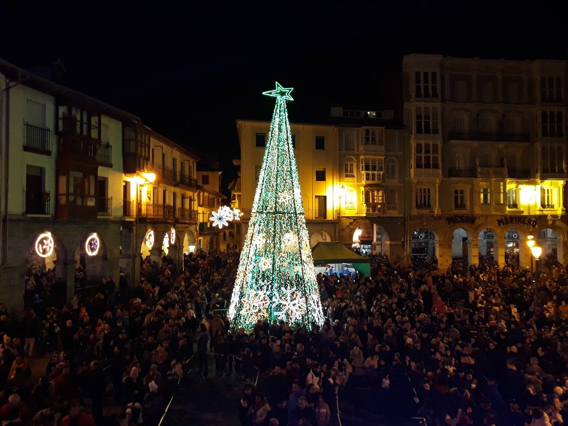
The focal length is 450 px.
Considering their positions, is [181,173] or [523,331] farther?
[181,173]

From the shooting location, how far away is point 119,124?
24781 mm

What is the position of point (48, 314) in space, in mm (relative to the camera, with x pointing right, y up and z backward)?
(-7795, -3368, -14883)

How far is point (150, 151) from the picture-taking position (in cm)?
2972

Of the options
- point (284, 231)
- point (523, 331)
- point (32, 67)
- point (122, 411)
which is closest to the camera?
point (122, 411)

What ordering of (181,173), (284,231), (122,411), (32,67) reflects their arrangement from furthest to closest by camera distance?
(181,173)
(32,67)
(284,231)
(122,411)

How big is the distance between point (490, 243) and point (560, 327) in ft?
98.3

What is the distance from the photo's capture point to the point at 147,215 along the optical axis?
89.8 ft

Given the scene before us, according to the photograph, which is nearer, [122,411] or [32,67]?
[122,411]

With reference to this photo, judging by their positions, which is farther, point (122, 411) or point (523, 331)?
point (523, 331)

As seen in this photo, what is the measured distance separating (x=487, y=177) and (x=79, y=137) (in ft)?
105

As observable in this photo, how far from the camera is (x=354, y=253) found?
25078mm

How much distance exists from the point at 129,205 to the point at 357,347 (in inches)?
737

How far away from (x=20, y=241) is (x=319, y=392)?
46.1 feet

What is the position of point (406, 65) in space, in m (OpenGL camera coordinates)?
(10.33, 12.45, -37.88)

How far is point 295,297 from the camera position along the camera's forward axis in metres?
15.0

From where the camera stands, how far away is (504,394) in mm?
10875

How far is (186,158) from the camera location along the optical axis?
1533 inches

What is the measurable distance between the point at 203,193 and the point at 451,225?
2501 cm

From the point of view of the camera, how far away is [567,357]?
38.1 ft

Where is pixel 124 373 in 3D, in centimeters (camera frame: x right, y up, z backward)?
(-371, -372, -1041)

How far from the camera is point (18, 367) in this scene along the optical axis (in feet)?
31.7

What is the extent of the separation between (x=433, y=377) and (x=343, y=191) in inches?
1120
